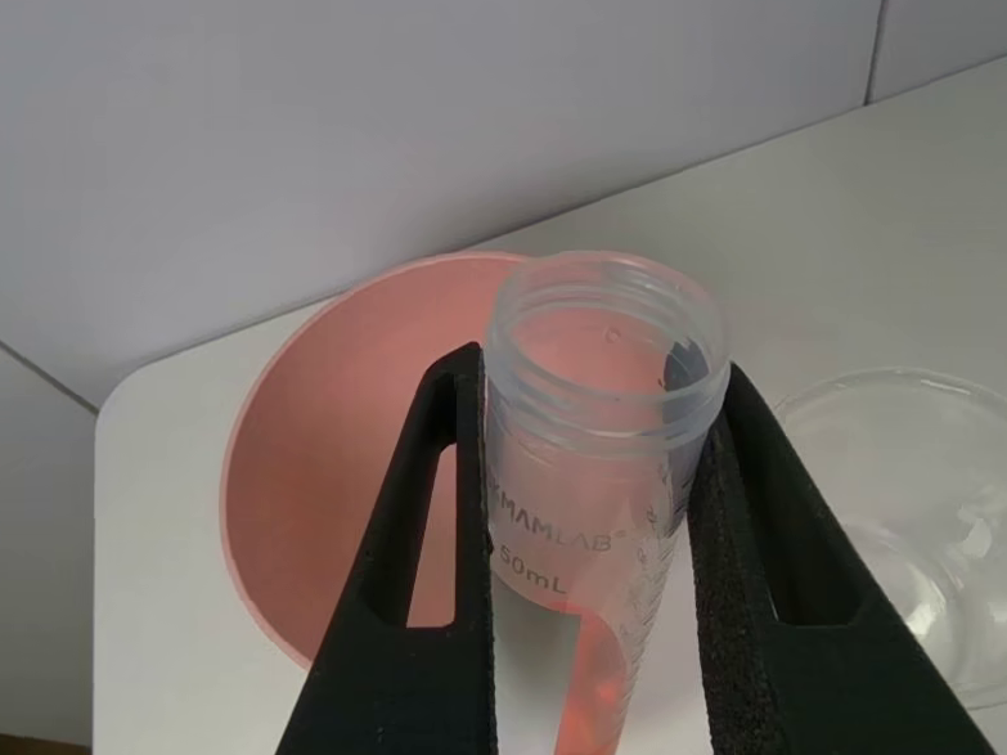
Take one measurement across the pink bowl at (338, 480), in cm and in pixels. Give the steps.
Physical size: about 12.7 cm
Edges: (243, 598), (421, 260)
Size in pixels = sqrt((421 - 243)^2 + (598 - 260)^2) = 382 px
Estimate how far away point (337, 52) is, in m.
0.288
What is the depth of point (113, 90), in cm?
27.7
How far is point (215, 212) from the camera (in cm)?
33.3
